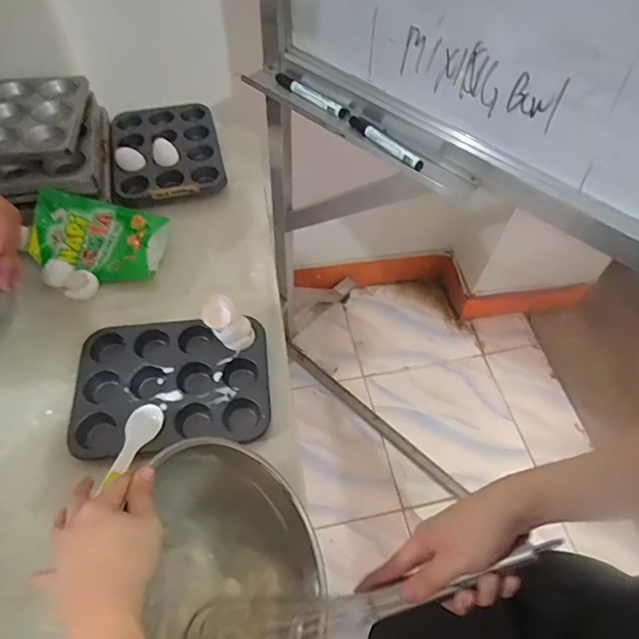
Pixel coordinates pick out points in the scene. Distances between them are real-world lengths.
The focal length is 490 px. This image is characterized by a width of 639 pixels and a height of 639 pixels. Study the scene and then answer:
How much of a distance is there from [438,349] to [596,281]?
50.8 centimetres

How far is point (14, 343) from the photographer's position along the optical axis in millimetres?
681

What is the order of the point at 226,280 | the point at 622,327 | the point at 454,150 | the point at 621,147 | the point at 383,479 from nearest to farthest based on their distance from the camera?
the point at 621,147, the point at 454,150, the point at 226,280, the point at 383,479, the point at 622,327

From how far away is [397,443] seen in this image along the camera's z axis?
1.30 meters

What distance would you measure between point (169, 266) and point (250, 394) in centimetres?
27.5

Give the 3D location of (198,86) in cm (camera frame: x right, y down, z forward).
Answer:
(-24.8, -47.7, 99.6)

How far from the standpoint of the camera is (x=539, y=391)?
1455mm

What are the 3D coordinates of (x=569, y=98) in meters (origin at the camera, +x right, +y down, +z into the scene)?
(0.265, -0.235, 0.516)

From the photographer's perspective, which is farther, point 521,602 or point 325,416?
point 325,416

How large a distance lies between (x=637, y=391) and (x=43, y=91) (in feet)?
5.85

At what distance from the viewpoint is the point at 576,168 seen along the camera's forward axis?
1.855 feet

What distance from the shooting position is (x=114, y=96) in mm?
986

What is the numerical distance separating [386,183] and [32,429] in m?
0.65

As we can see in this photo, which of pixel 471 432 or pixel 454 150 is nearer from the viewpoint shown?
pixel 454 150

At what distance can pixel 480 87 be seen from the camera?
58.0 cm

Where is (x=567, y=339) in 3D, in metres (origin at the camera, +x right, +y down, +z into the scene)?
(0.809, 0.065, 1.589)

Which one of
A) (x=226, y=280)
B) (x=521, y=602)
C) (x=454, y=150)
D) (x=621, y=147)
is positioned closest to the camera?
(x=521, y=602)

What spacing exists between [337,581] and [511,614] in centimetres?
89.5

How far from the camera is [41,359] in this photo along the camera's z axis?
0.69 meters

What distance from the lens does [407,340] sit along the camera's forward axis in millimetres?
1526

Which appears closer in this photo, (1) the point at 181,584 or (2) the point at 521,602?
(2) the point at 521,602

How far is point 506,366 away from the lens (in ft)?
4.91

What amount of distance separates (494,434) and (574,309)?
52.4 cm
